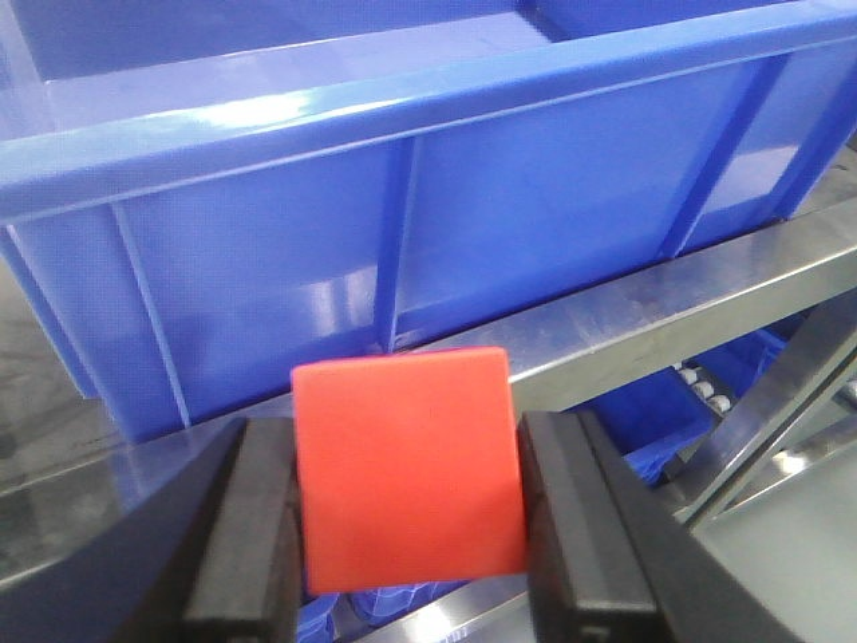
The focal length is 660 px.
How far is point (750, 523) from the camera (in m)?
1.19
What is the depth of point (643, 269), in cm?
40.0
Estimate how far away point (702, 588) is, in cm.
7.2
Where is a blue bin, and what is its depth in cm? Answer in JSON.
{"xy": [255, 188], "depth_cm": 22.8}
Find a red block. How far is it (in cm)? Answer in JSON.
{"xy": [409, 472], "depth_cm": 10.3}
